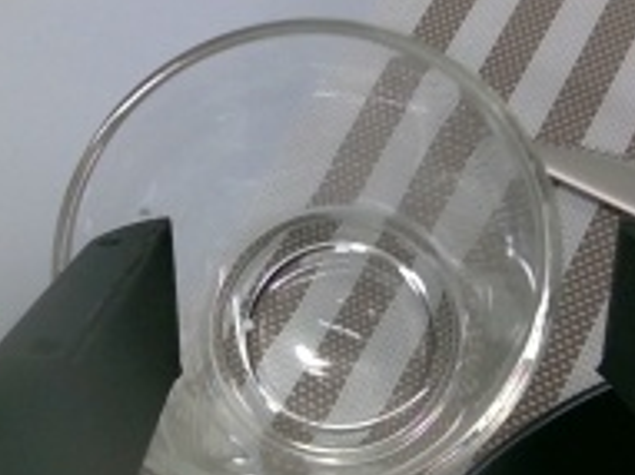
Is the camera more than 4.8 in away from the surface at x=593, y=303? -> yes
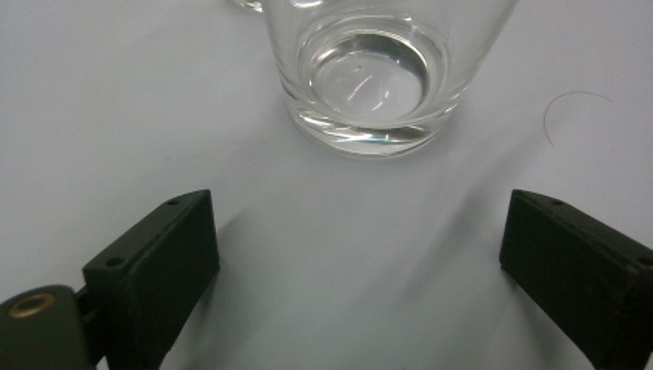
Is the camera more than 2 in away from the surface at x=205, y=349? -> yes
